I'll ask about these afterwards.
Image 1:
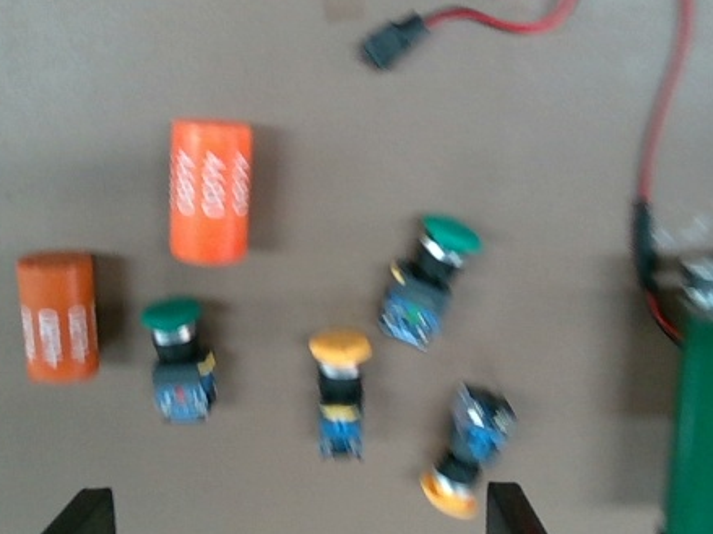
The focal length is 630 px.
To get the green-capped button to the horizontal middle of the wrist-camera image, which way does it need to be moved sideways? Right.
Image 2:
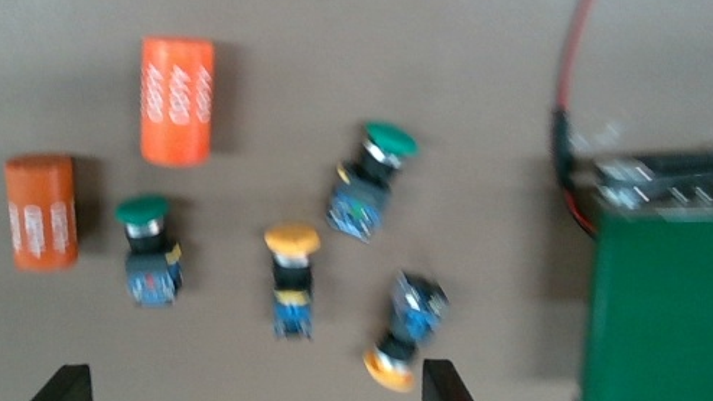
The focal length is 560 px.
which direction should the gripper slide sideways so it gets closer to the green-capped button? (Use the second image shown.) Left.
